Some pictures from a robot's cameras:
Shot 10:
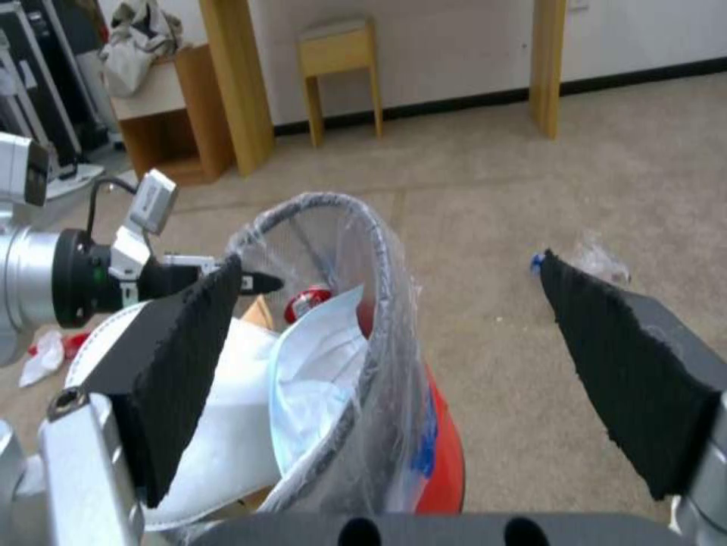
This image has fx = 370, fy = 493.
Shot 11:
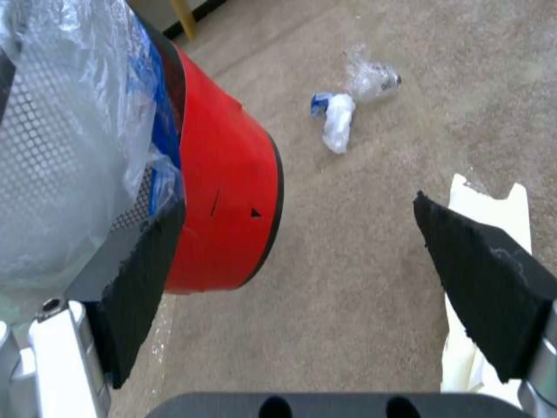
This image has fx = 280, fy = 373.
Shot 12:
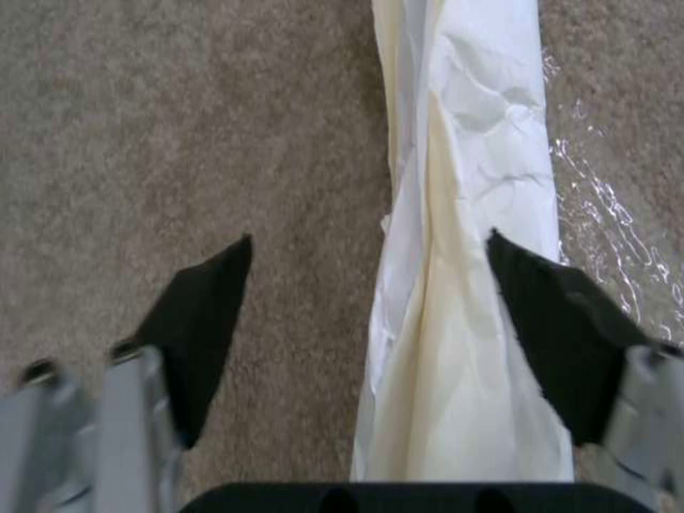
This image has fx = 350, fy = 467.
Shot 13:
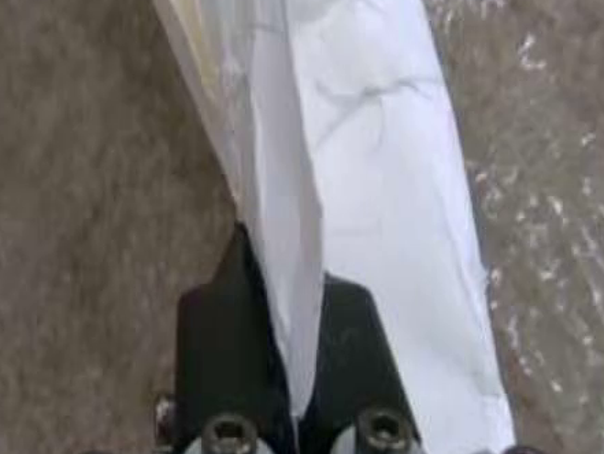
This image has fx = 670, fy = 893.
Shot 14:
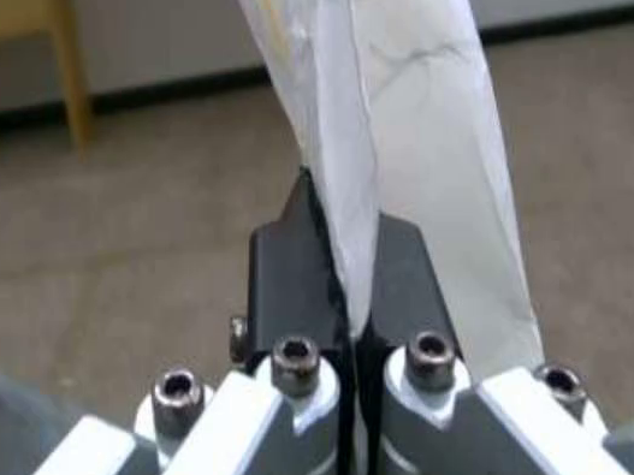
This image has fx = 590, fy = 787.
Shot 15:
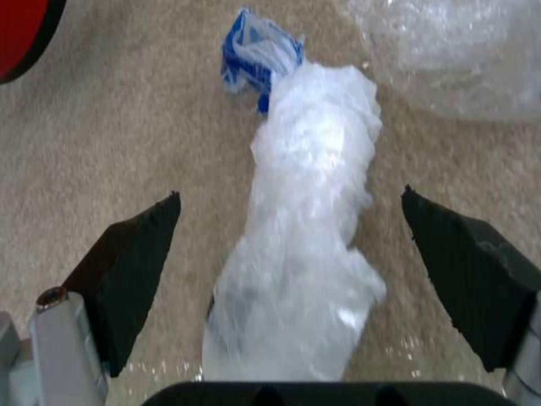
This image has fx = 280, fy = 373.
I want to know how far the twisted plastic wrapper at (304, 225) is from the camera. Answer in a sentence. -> From the lens, the twisted plastic wrapper at (304, 225) is about 8.5 centimetres away.
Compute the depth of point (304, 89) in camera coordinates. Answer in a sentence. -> The depth of point (304, 89) is 11.0 centimetres.
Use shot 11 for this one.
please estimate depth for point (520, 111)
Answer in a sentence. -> The camera is separated from point (520, 111) by 43.7 centimetres.
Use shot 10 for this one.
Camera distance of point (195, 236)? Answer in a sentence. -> The z-distance from the camera to point (195, 236) is 135.2 centimetres.
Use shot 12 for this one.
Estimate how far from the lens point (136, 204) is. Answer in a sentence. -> Point (136, 204) lies at roughly 15.5 centimetres from the camera.
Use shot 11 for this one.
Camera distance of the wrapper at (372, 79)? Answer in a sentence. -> The range from the camera to the wrapper at (372, 79) is 56.4 centimetres.
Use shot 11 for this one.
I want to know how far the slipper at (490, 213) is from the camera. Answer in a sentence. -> Looking through the camera, the slipper at (490, 213) is about 34.8 centimetres away.
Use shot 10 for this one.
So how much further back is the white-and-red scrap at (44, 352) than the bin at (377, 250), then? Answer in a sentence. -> The range offset of the white-and-red scrap at (44, 352) beyond the bin at (377, 250) is 66.8 centimetres.
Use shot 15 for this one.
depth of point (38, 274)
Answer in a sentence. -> The distance between the camera and point (38, 274) comes out to 19.0 centimetres.
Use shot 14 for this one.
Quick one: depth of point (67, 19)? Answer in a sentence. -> The depth of point (67, 19) is 152.9 centimetres.
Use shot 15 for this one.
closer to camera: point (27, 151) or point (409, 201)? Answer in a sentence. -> Looking at point (27, 151) and point (409, 201), the camera sits closer to point (409, 201).
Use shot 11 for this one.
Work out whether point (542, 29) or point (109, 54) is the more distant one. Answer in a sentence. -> Between point (542, 29) and point (109, 54), the greater distance from the camera belongs to point (542, 29).
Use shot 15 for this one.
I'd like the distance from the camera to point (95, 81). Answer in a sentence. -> The distance from the camera to point (95, 81) is 24.2 centimetres.
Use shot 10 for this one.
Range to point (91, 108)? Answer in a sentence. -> The distance between the lens and point (91, 108) is 262.9 centimetres.
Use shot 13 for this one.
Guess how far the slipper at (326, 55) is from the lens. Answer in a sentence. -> Along the camera's viewing axis, the slipper at (326, 55) is 15.5 centimetres out.
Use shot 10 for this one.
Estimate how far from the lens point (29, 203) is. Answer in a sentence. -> The range from the camera to point (29, 203) is 31.2 centimetres.
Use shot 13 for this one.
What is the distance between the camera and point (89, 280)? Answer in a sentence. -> The depth of point (89, 280) is 15.7 centimetres.
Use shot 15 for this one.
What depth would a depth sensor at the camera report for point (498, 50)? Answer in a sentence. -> Along the camera's viewing axis, point (498, 50) is 10.5 centimetres out.
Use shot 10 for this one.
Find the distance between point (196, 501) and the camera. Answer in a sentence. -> The distance from the camera to point (196, 501) is 25.5 centimetres.
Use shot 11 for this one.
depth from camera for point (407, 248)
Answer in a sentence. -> In camera coordinates, point (407, 248) has a depth of 40.8 centimetres.
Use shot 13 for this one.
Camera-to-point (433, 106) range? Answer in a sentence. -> Measured from the camera, point (433, 106) is 16.0 centimetres away.
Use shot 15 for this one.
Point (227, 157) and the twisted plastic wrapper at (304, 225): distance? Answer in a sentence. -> The distance separating point (227, 157) and the twisted plastic wrapper at (304, 225) is roughly 9.6 centimetres.
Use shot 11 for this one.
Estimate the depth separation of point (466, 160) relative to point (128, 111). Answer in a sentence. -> The range offset of point (466, 160) beyond point (128, 111) is 27.9 centimetres.
